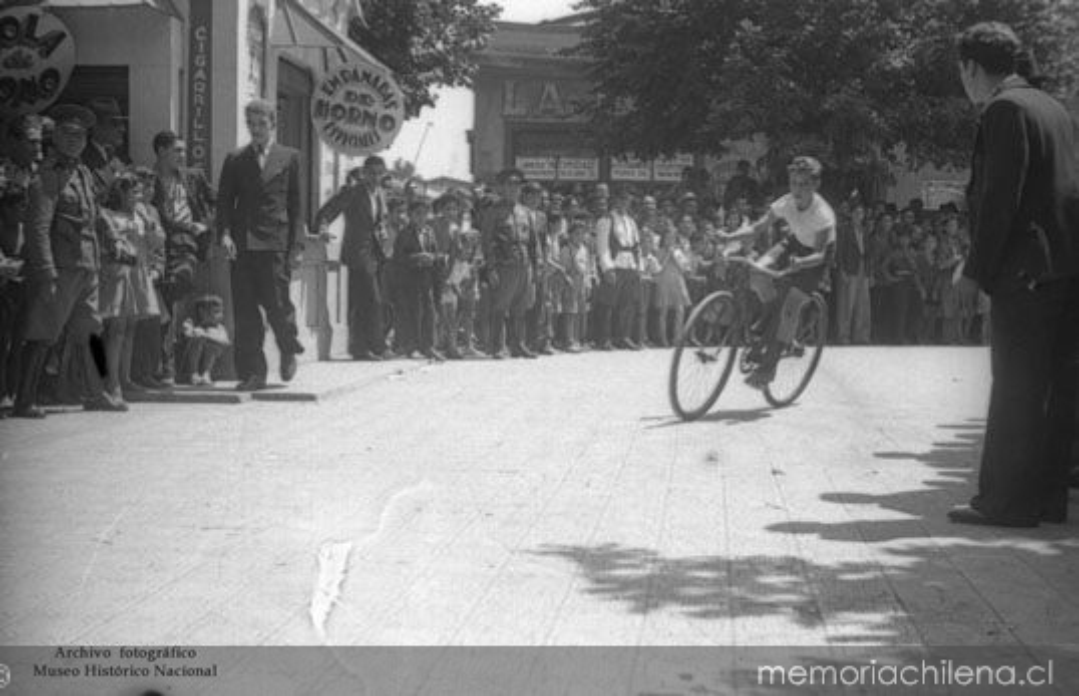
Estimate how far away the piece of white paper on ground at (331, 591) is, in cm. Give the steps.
Opposite edges: (346, 541), (317, 638)
Actual size ~ 35.3 cm
Size in pixels = sqrt((346 - 317)**2 + (638 - 541)**2) = 101 px
Focal length ~ 1630 px
Distance = focal length * actual size / size in pixels = 1630 * 35.3 / 101 = 569.7 cm
